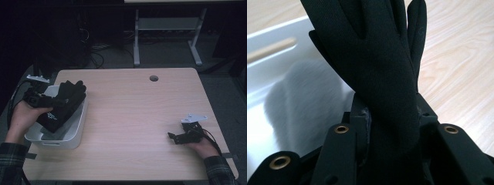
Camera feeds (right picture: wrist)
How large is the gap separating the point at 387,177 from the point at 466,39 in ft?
1.29

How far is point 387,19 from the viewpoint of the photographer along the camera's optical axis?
79 mm

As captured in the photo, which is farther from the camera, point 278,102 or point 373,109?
point 278,102

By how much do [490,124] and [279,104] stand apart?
14.47 inches

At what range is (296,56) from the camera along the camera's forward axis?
244 millimetres

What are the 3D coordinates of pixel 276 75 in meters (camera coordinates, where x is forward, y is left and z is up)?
(0.253, 0.142, 0.025)

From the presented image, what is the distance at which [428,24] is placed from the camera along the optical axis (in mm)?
368

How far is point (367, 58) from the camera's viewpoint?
0.08 metres

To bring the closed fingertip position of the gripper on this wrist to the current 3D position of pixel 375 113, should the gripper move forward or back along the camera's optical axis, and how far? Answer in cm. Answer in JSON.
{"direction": "back", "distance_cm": 2.5}

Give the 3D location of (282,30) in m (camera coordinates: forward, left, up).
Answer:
(0.194, 0.103, 0.073)

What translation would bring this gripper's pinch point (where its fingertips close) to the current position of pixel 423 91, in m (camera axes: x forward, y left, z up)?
(0.194, -0.086, 0.009)

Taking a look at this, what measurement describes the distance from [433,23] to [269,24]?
0.33 m

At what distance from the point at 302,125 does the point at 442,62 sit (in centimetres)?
28.5

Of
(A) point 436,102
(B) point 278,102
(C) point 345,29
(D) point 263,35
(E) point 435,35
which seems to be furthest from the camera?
(E) point 435,35

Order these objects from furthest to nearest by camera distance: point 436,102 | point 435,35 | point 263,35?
point 435,35
point 436,102
point 263,35

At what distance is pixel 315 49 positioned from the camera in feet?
0.84

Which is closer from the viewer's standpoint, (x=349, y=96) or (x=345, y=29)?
(x=345, y=29)

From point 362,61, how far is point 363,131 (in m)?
0.03

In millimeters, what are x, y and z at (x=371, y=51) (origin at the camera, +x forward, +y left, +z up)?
(80, -1, 20)

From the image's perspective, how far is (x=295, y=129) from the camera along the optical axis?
0.800 feet

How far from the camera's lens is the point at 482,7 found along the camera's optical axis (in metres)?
0.43

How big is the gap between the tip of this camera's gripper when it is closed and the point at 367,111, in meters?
0.03

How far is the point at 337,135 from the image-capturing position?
0.07 meters

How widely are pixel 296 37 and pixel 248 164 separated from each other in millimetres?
179

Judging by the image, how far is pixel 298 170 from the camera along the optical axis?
0.06 metres

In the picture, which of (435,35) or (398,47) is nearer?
(398,47)

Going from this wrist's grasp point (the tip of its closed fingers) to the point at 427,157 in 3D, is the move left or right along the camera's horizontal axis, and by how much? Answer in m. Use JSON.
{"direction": "right", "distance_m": 0.018}
